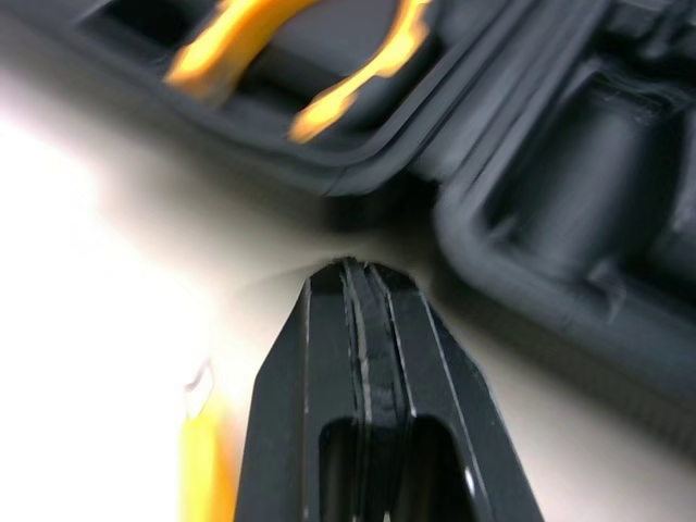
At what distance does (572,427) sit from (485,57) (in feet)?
0.270

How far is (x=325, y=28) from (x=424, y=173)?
0.156 feet

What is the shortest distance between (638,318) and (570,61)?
0.206 ft

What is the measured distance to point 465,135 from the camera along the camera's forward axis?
0.284 ft

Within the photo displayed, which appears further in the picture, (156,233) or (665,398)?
(156,233)

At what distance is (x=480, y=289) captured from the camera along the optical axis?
0.248ft

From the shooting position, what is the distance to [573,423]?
85mm

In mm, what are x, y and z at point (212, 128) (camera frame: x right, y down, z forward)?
(-29, -28, 91)

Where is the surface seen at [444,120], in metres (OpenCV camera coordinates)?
(0.020, -0.028, 0.088)

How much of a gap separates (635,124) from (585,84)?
0.016m

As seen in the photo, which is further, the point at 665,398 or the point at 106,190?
the point at 106,190

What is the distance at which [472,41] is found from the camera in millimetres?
98

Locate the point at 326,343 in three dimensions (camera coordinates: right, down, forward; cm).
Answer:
(-0.3, 1.2, 6.2)

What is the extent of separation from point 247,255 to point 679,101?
0.117 metres

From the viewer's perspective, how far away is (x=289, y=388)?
5.9 centimetres

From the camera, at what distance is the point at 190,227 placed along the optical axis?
0.102 m

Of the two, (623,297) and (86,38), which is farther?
(86,38)

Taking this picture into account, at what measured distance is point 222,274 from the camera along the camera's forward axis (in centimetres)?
9.7

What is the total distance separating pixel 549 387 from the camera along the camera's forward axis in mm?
88

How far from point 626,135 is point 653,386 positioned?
65 mm

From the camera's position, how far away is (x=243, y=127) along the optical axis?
0.296ft
